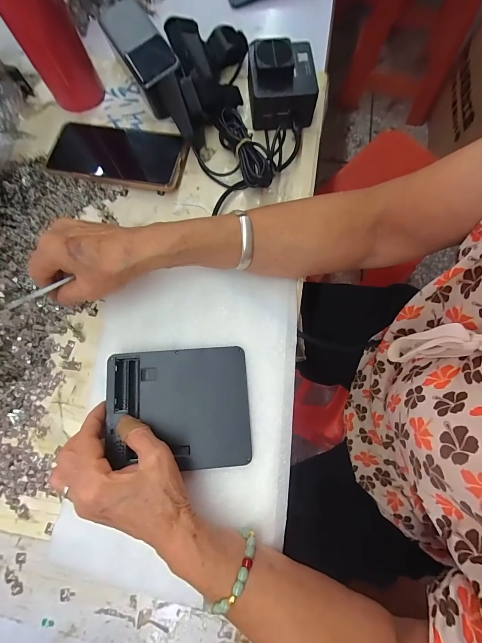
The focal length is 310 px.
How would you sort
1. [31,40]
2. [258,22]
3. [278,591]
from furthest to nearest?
[258,22]
[31,40]
[278,591]

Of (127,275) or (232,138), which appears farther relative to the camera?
(232,138)

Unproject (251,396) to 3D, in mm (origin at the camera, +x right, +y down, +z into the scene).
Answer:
(11, 75, 306)

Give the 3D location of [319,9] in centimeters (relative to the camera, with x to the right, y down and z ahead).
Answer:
(11.8, -47.3, 46.4)

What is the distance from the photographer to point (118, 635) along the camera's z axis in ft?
0.896

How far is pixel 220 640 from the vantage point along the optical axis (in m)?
0.270

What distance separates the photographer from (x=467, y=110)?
3.151ft

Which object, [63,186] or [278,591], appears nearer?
[278,591]

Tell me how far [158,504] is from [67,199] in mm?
341

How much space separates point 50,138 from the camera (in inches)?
15.44

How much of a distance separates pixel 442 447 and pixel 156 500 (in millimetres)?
207

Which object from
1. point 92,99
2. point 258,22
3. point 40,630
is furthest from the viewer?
point 258,22

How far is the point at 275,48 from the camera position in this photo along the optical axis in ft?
1.071

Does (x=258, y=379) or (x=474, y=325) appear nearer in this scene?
(x=474, y=325)

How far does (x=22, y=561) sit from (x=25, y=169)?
0.414 m

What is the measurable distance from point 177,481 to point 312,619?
142 mm

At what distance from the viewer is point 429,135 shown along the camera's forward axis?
1.198 meters

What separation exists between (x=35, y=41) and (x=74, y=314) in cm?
29.1

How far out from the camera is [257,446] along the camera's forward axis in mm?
293

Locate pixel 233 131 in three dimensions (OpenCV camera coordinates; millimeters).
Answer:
(-9, -218, 351)

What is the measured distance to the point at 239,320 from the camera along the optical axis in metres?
0.314

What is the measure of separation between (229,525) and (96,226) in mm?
294

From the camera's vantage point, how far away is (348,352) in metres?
0.519
